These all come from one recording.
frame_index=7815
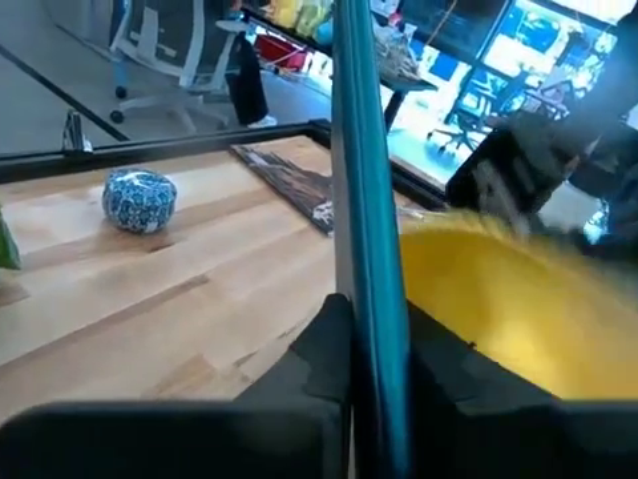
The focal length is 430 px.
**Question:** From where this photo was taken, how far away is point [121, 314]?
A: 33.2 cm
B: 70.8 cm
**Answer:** A: 33.2 cm

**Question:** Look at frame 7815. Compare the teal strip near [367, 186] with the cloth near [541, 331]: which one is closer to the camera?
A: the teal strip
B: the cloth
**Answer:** A: the teal strip

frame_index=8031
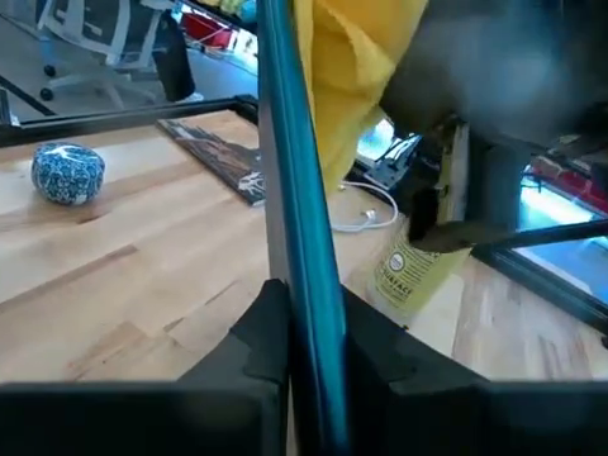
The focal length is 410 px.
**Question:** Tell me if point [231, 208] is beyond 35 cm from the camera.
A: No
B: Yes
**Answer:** B: Yes

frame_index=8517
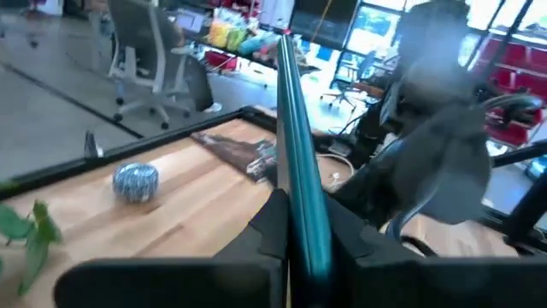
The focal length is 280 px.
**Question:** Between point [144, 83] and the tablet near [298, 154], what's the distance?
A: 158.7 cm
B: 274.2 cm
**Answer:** B: 274.2 cm

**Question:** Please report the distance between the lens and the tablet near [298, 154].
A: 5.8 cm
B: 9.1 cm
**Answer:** B: 9.1 cm

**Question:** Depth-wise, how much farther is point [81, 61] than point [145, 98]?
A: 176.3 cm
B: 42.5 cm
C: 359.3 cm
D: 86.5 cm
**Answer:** D: 86.5 cm

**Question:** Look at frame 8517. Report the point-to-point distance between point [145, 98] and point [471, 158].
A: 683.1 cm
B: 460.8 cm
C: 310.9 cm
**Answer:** C: 310.9 cm

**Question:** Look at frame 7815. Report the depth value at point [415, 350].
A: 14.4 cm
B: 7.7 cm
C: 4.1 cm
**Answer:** B: 7.7 cm

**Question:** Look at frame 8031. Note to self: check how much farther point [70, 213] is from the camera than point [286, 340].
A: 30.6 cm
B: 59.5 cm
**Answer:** A: 30.6 cm

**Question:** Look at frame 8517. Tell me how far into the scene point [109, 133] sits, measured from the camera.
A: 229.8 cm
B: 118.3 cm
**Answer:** A: 229.8 cm

